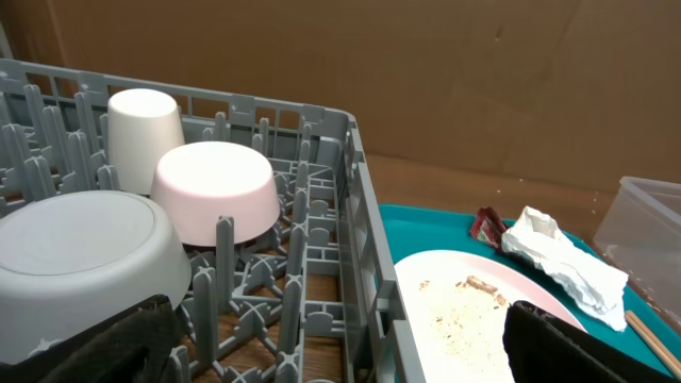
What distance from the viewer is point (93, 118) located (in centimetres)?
45.5

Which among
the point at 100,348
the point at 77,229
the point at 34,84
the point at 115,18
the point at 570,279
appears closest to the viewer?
the point at 100,348

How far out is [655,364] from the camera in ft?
1.028

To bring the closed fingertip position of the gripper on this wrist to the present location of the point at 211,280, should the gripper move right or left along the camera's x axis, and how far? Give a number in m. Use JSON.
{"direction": "left", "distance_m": 0.078}

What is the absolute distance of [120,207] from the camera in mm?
235

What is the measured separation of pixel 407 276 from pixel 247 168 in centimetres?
18.1

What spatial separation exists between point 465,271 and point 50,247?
0.328 meters

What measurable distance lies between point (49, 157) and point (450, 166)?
58.7 centimetres

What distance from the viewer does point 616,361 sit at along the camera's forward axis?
0.062 metres

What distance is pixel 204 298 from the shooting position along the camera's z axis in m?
0.212

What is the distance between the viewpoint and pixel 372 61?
54.2 cm

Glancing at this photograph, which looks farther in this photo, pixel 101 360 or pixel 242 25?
pixel 242 25

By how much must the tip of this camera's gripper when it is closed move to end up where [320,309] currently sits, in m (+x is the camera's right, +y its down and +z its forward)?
(-0.016, 0.061, 0.186)

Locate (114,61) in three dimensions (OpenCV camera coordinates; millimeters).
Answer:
(-367, -213, 555)

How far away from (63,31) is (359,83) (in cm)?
47.1

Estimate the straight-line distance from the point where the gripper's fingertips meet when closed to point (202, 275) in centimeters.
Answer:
13.8

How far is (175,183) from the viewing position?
272 mm

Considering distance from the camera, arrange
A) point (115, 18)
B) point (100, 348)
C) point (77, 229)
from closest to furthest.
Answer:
1. point (100, 348)
2. point (77, 229)
3. point (115, 18)

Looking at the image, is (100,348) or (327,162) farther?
(327,162)

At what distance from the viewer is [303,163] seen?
45.1 centimetres

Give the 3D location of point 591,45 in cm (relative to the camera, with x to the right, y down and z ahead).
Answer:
(38.5, -22.7, 52.6)

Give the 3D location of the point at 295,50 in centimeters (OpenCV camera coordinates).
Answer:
(-7.1, -22.1, 53.7)

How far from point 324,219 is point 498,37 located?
0.392 meters

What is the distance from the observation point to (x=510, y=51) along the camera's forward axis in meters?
0.531

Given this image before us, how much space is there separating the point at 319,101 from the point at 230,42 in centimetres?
16.5

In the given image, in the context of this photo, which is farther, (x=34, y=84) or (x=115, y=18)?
(x=115, y=18)

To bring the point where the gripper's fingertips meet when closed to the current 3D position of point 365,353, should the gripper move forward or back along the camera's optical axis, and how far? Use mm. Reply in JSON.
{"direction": "forward", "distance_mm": 128}
